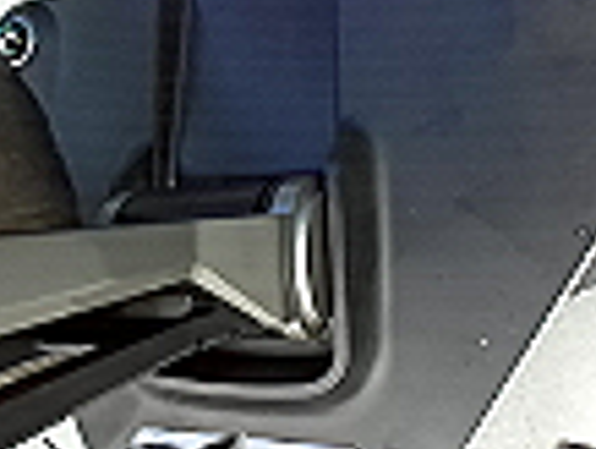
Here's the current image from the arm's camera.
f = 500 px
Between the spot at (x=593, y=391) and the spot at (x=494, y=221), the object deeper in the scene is the spot at (x=593, y=391).
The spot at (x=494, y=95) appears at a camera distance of thirty-seven centimetres.
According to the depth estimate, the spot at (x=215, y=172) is forty-seven centimetres from the camera.
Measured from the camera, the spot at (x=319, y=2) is forty-three centimetres away.
